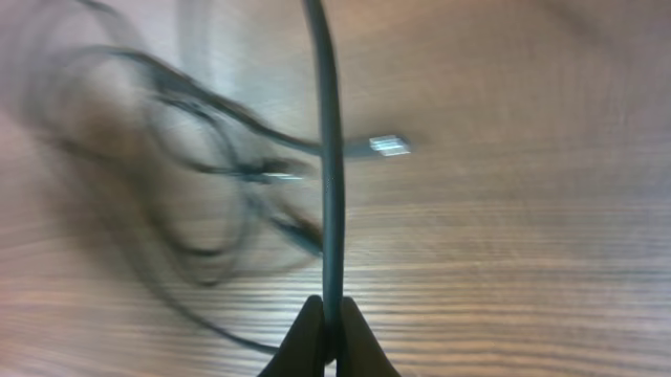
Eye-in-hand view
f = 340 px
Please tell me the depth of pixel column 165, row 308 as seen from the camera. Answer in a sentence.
From the viewpoint of this photo, pixel column 165, row 308 is 26.7 cm away.
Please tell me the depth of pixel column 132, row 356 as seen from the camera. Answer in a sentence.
From the viewpoint of this photo, pixel column 132, row 356 is 30.4 cm away.
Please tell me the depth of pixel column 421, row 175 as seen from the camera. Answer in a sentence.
From the viewpoint of this photo, pixel column 421, row 175 is 16.5 cm away.
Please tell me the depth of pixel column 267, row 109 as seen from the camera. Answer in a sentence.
From the viewpoint of this photo, pixel column 267, row 109 is 18.4 cm away.
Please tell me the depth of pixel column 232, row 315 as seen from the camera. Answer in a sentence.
From the viewpoint of this photo, pixel column 232, row 315 is 24.1 cm away.
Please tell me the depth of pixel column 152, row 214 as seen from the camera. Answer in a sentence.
From the viewpoint of this photo, pixel column 152, row 214 is 24.0 cm away.
